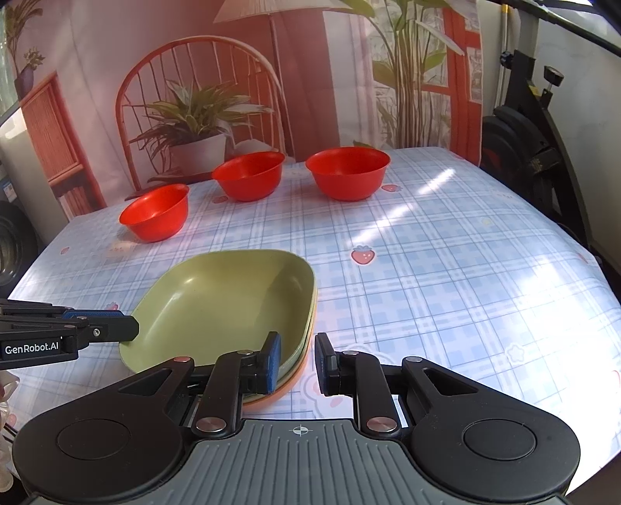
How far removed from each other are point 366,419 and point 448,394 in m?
0.03

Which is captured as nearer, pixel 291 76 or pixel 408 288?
pixel 408 288

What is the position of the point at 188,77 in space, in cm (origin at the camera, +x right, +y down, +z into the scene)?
(-25.4, -44.1, 51.9)

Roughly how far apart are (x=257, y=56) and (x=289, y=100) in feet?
0.43

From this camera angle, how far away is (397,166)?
1.562ft

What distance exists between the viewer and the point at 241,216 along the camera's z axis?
1.384 feet

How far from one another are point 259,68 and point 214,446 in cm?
68.4

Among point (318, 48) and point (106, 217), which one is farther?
point (106, 217)

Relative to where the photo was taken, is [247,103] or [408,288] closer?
[408,288]

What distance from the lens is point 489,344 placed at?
201 millimetres

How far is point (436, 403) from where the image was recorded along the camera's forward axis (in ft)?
0.20

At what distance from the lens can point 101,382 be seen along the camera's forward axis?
228 mm

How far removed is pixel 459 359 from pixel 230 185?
1.247 feet

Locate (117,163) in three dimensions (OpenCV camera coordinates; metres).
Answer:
(-0.501, -0.293, 0.638)

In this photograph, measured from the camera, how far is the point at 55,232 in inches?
45.80

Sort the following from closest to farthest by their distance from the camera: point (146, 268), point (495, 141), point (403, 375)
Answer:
point (403, 375)
point (146, 268)
point (495, 141)

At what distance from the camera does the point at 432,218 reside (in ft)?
1.13

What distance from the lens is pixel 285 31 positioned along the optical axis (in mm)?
466

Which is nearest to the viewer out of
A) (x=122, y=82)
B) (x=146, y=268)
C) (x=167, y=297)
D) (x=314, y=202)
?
(x=167, y=297)

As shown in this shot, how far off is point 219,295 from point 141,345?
0.08m

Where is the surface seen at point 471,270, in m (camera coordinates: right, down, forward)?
(0.180, 0.000, 0.266)

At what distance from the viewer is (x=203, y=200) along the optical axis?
0.49 meters

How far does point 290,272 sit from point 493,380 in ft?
0.61
